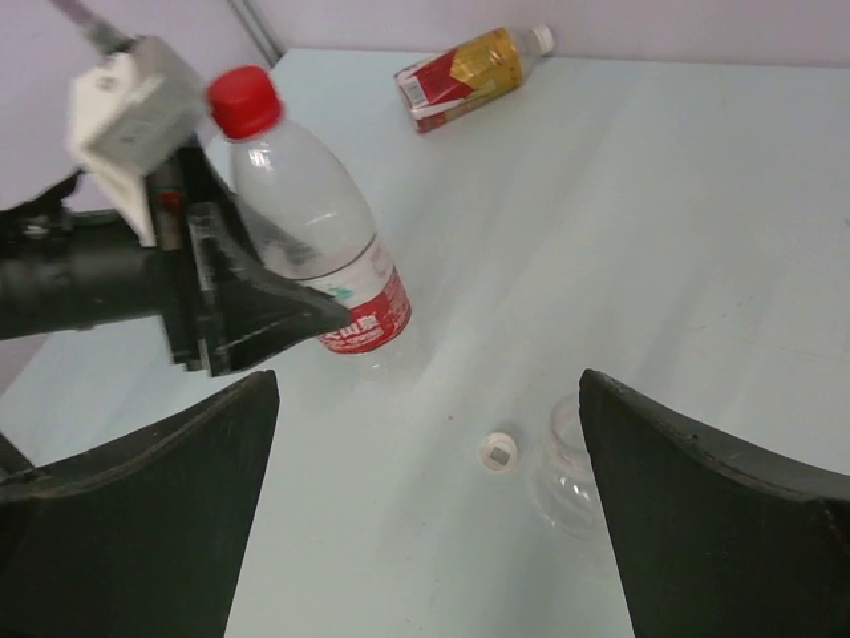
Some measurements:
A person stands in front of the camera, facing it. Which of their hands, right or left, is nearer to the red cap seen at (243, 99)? right
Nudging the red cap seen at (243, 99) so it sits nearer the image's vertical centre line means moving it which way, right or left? right
